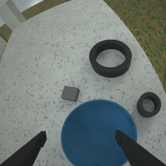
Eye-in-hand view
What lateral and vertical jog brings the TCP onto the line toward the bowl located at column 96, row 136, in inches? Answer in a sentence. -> Aligning the claw with the bowl located at column 96, row 136 in the tool frame takes 1.2 inches to the right and 1.2 inches down.
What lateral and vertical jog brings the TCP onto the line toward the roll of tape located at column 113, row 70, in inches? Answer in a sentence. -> Aligning the claw with the roll of tape located at column 113, row 70 in the tool frame takes 2.7 inches to the right and 3.8 inches up.
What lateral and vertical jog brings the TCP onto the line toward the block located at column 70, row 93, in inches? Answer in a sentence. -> Aligning the claw with the block located at column 70, row 93 in the tool frame takes 0.9 inches to the left and 1.8 inches up.
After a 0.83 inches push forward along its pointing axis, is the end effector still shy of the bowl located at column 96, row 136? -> Yes.
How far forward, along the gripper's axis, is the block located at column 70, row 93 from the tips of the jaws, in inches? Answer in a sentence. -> Along the tool axis, the block located at column 70, row 93 sits beyond the tool tip by 3.9 inches.
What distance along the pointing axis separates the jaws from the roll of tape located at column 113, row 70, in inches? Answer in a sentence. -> The fingertips would come level with the roll of tape located at column 113, row 70 after a forward move of 3.5 inches.
